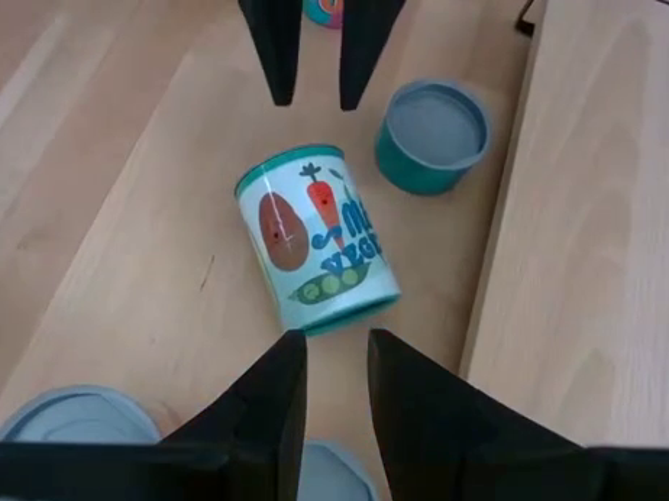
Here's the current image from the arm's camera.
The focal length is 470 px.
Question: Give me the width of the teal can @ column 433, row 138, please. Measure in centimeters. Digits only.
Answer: 6.1

